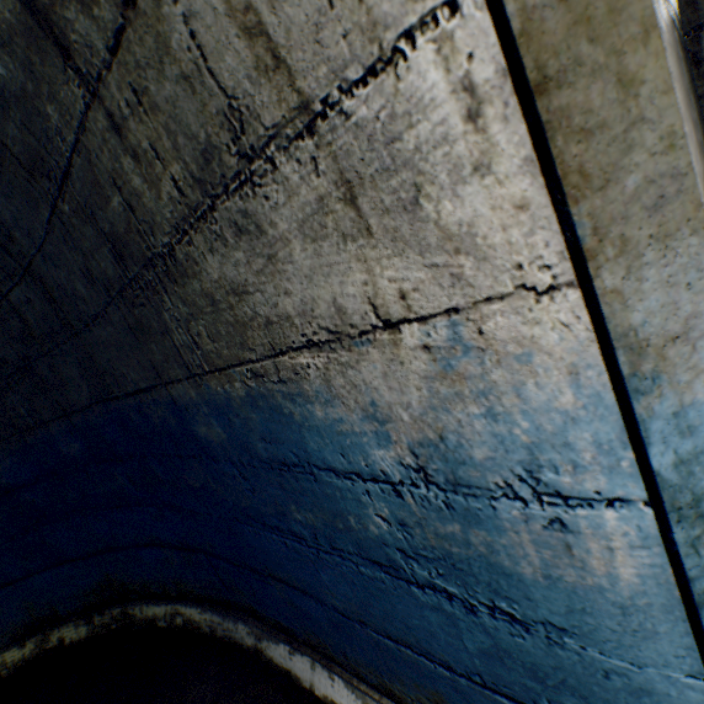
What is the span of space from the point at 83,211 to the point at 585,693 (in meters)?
1.72

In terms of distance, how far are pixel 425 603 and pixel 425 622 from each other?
0.30 ft

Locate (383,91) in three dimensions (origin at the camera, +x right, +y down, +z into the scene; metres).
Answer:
(0.04, -0.33, 0.48)

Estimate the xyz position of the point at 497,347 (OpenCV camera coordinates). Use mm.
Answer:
(206, -7, 550)

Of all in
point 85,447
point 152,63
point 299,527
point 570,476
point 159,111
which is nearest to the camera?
point 570,476

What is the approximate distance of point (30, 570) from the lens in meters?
3.02

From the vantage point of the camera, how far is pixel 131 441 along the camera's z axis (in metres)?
2.06

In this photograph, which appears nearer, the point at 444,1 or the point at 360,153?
the point at 444,1

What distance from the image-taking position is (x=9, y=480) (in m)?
2.80

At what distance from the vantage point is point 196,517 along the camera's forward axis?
6.59 feet

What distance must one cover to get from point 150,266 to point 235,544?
135cm

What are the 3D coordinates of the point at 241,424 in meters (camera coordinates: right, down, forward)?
(-0.33, 0.22, 1.21)

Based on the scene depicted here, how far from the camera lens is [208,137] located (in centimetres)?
71

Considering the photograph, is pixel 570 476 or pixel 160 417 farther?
pixel 160 417

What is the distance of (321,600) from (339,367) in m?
1.13

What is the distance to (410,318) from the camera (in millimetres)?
621

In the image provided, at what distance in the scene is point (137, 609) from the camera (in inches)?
115

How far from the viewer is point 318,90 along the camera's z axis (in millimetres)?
535

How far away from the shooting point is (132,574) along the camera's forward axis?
2830 millimetres

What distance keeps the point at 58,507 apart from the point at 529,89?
3511mm

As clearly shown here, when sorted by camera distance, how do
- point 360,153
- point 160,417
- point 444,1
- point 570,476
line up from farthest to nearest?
1. point 160,417
2. point 570,476
3. point 360,153
4. point 444,1

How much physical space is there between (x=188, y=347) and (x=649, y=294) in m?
1.11

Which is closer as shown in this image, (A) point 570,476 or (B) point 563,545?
(A) point 570,476
